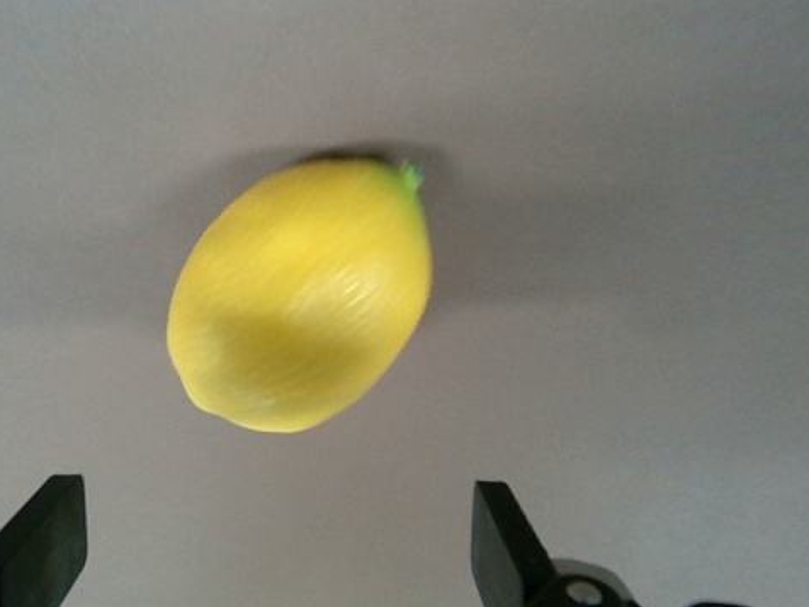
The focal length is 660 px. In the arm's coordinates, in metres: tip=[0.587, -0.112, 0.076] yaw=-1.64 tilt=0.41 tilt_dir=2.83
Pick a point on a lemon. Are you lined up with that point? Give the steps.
Lemon: at (303, 296)
Going straight down, the gripper lands at: (312, 345)
Error right in the image ≈ 0.004 m
Error up in the image ≈ 0.046 m
Image right, in the arm's axes = (cos(yaw), sin(yaw)) = (cos(-1.64), sin(-1.64)) = (-0.069, -0.998)
Image up, in the arm's axes = (-sin(yaw), cos(yaw)) = (0.998, -0.069)
Move = error right × image right + error up × image up = 0.004 × (-0.069, -0.998) + 0.046 × (0.998, -0.069) = (0.046, -0.007) m
Goal = tip + move = (0.587, -0.112) + (0.046, -0.007) = (0.633, -0.119) m
Length of the move = √(0.046² + (-0.007)²) = 0.047 m
Lined up (within 0.02 m)? 0.047 ≥ 0.02, so no
